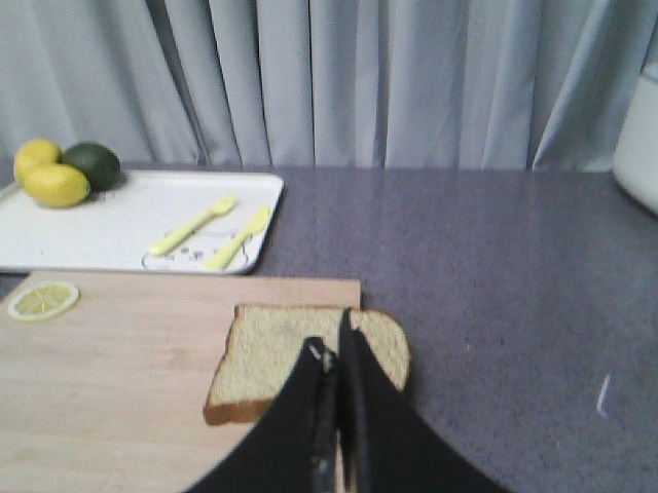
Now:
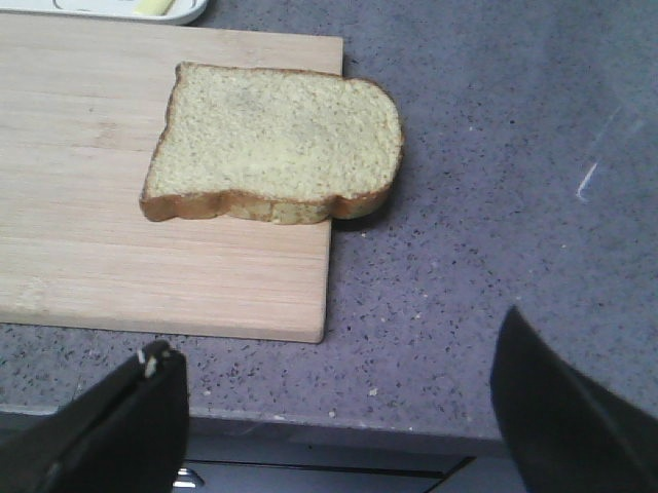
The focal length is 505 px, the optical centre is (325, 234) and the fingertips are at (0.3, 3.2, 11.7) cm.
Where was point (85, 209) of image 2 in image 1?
[158, 417]
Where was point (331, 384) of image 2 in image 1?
out of view
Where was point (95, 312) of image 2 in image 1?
out of view
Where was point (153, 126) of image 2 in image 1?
[215, 351]
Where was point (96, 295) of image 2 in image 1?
[162, 488]
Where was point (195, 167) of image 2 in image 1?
[248, 381]
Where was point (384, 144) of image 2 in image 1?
[396, 359]
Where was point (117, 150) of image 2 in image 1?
[186, 370]
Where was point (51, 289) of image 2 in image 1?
[127, 483]
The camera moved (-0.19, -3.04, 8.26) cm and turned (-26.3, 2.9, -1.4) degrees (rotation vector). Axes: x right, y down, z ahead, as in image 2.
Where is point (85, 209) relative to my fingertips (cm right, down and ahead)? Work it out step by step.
Match in image 1: (158, 417)
Lens distortion: small
Corrected for the turn = (158, 417) rotated by (26.3, -2.9, 1.4) degrees = (137, 174)
Disparity in x = 137 - 85 = 52 px
Pixels from centre = 137 - 325 = -188 px
Depth = (focal length * move right - pixels from centre * move ahead) / disparity = (505 * (-0.19) - (-188) * 8.26) / 52 = (-95.95 - (-1552.88)) / 52 = 1456.93 / 52 = 28.0 cm
Right of the camera ≈ -13.1 cm
Down from the camera ≈ -1.4 cm
From the fingertips = (right, down, depth) - fingertips = (-13.1, -1.4, 28.0) - (0.3, 3.2, 11.7) = (-13.4, -4.6, 16.3) cm
Between the fingers? no
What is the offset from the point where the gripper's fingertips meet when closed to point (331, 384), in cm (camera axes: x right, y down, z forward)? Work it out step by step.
Match in image 1: out of view, so can't triangulate
Estimated depth ≈ 24.7 cm
Right of the camera = (x - centre x) * depth / focal length = (331 - 325) * 24.7 / 505 = 0.3 cm
Down from the camera = (y - centre y) * depth / focal length = (384 - 234) * 24.7 / 505 = 7.3 cm
From the fingertips = (right, down, depth) - fingertips = (0.3, 7.3, 24.7) - (0.3, 3.2, 11.7) = (0.0, 4.1, 13.0) cm
Between the fingers? no
